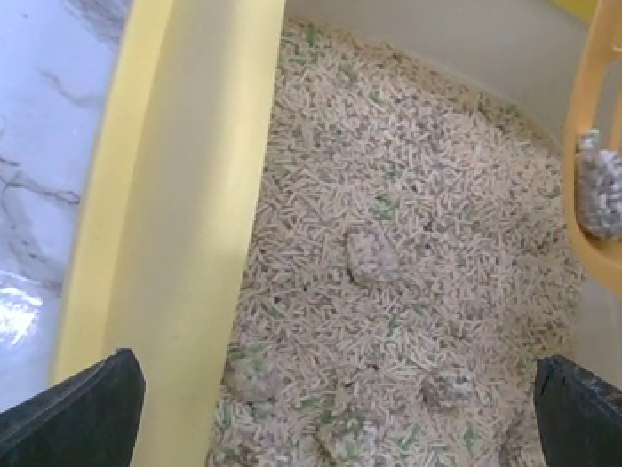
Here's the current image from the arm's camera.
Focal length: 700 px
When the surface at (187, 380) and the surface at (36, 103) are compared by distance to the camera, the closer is the surface at (187, 380).
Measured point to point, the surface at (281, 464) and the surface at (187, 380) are 14.8cm apart.
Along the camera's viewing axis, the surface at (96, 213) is 21.5cm out.
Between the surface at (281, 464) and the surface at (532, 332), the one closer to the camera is the surface at (281, 464).
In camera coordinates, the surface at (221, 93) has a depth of 17.9cm.
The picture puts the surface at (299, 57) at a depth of 33.1cm.
